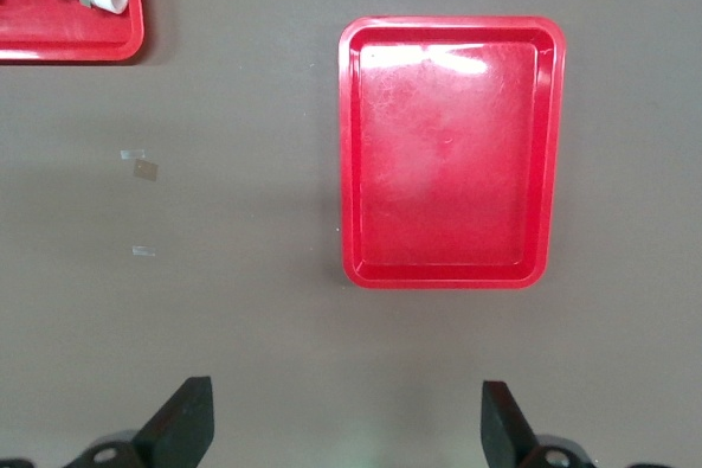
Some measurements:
- Should the TCP slide left or right to align with the tray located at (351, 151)? Tell me briefly.
- Left, judging by the image.
- Approach-axis distance from fingertips to the tray, please. Tell me briefly.
- 0.406 m ahead.
